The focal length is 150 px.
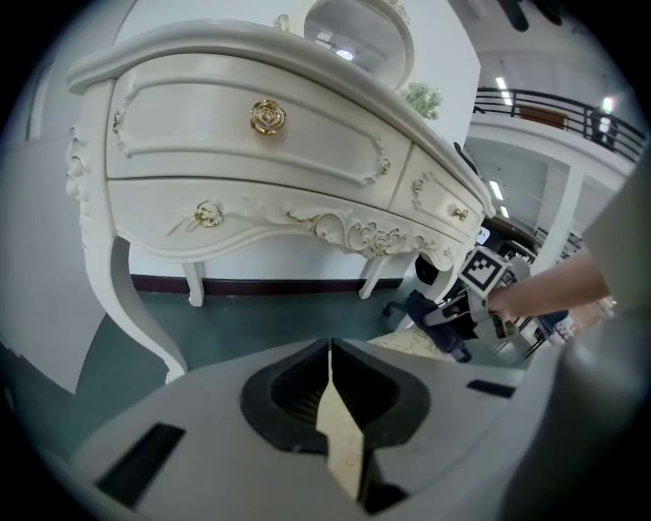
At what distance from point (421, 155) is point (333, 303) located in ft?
2.730

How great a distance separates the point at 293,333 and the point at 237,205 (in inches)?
26.17

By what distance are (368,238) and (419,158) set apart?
0.164 meters

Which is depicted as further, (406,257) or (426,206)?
(406,257)

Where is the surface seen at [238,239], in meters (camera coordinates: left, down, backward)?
(0.104, -0.025, -0.165)

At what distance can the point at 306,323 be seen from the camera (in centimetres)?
73.8

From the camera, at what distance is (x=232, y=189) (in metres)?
0.133

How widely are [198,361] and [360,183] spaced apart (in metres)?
0.752

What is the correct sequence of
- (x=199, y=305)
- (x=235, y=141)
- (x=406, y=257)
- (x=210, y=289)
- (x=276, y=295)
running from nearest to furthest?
(x=235, y=141) → (x=199, y=305) → (x=210, y=289) → (x=276, y=295) → (x=406, y=257)

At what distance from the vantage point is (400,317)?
0.942m

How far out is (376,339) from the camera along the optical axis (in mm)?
247

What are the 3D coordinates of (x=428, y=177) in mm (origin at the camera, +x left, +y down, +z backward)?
(-185, -151, -228)

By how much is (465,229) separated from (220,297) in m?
1.015

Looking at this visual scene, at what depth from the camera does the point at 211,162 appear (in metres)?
0.108

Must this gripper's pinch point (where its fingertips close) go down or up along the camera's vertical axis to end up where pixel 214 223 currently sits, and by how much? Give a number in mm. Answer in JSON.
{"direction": "up", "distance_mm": 92}

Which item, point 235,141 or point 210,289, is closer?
point 235,141

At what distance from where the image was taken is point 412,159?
0.202 meters

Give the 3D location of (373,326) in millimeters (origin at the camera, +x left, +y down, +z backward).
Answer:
(-276, 386, -840)

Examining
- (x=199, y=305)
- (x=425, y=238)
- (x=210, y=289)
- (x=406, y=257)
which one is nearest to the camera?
(x=425, y=238)

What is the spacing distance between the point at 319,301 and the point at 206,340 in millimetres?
602

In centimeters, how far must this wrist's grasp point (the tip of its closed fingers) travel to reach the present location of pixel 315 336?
66.4

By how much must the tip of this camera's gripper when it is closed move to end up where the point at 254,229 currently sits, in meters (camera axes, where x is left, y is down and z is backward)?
(0.093, -0.090, -0.058)

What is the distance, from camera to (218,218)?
136 millimetres

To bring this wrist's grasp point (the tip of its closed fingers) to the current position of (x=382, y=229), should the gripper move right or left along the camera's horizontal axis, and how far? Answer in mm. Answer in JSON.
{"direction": "right", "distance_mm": 88}

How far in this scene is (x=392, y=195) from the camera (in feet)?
0.755

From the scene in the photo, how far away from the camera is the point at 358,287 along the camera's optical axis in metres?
1.047

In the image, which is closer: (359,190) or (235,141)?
(235,141)
